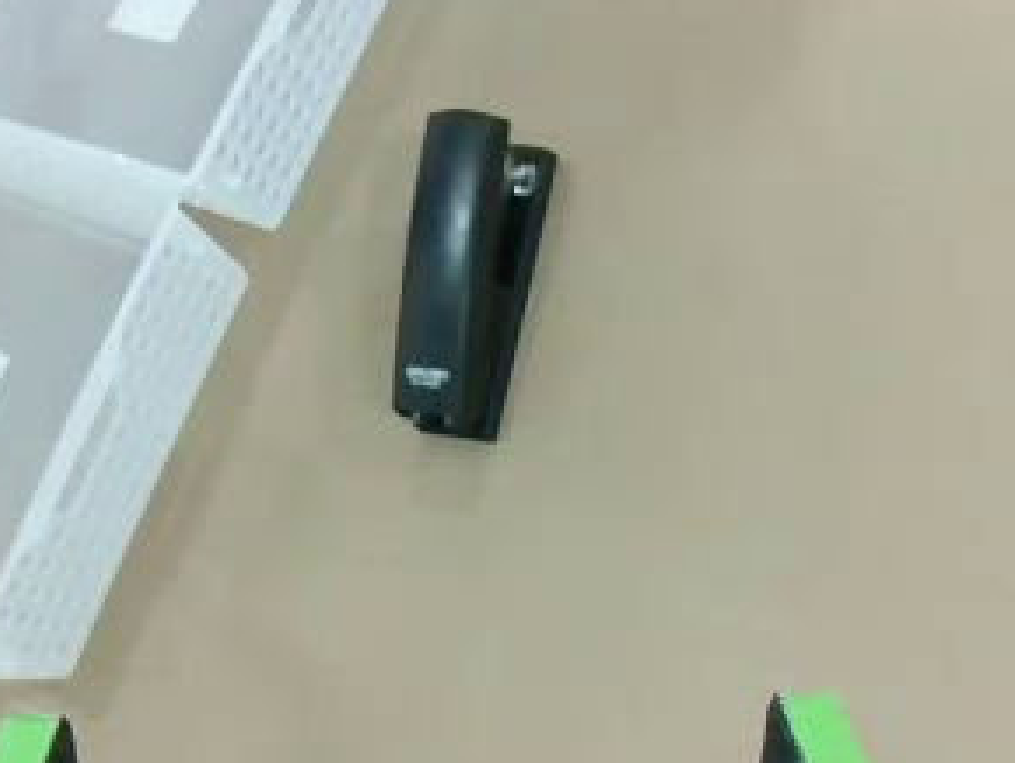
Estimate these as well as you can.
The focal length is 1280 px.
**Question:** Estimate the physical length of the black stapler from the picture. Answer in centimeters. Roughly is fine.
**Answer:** 11 centimetres

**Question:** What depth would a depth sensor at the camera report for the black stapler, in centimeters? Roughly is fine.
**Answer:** 45 centimetres

